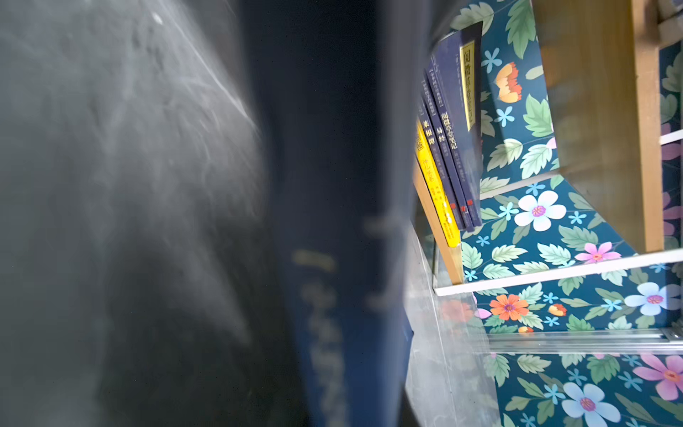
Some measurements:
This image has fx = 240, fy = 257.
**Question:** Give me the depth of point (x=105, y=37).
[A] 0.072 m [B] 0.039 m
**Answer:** [A]

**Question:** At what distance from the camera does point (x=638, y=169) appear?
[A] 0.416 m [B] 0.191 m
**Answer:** [B]

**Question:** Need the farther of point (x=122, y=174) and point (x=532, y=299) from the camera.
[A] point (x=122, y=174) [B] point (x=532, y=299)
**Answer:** [B]

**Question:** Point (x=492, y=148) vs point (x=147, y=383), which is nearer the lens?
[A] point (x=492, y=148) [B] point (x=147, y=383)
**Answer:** [B]

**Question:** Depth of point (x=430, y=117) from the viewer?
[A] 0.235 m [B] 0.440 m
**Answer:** [A]

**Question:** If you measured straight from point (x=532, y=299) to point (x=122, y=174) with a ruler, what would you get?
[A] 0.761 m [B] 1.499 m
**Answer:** [A]

